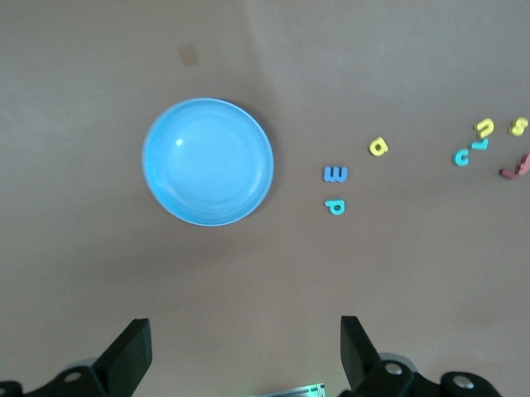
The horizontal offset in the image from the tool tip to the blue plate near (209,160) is 8 centimeters left.
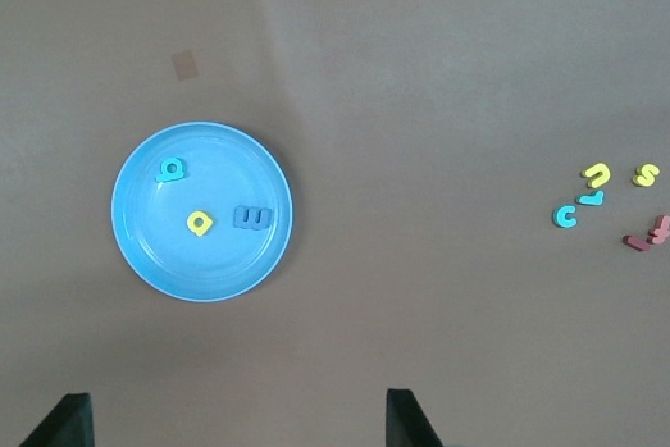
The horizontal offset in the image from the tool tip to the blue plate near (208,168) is 6 centimeters left.
